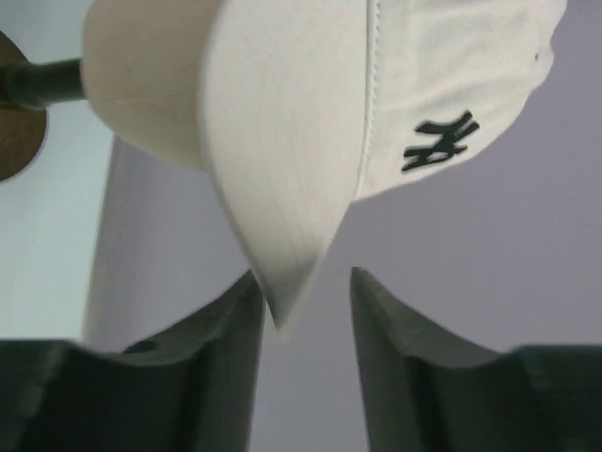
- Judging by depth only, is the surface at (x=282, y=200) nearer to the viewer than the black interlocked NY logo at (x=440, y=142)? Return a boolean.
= true
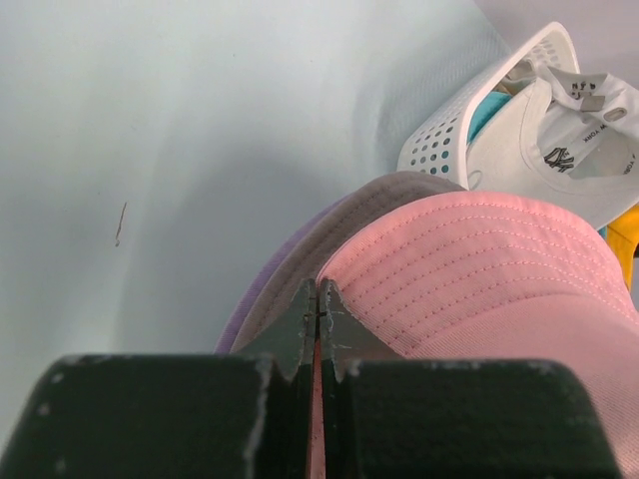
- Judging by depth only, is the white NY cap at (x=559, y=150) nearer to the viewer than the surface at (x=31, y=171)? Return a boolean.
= false
